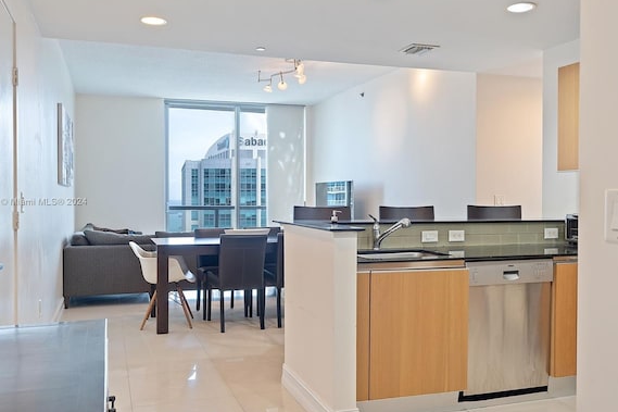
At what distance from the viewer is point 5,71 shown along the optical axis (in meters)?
2.52

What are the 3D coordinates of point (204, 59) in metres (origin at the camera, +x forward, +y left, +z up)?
(6.25, 1.22, 1.72)

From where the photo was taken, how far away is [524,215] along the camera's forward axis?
566 cm

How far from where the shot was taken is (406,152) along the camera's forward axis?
257 inches

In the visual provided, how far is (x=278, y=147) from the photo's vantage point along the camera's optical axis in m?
9.72

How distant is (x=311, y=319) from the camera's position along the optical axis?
116 inches

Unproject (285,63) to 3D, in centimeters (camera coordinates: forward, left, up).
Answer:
(653, 29, 174)

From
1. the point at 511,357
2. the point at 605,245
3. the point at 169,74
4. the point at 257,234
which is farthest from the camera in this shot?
the point at 169,74

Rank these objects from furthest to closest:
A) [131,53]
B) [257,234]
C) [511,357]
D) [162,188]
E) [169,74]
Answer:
[162,188]
[169,74]
[131,53]
[257,234]
[511,357]

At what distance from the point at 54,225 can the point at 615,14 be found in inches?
185

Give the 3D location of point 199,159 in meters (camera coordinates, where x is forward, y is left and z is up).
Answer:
(9.42, 1.94, 0.83)

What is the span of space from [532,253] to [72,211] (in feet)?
20.4

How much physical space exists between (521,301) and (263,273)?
240cm

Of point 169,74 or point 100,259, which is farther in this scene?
point 169,74

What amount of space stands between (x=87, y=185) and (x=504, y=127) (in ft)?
20.9

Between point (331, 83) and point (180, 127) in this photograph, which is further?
point (180, 127)

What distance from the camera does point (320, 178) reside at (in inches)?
365

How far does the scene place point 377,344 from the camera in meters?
2.79

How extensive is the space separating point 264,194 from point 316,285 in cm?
698

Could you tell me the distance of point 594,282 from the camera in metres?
1.17

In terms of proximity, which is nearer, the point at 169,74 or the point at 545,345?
the point at 545,345

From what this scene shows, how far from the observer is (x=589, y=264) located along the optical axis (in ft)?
3.90

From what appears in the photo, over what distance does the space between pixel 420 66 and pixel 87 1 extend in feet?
9.68
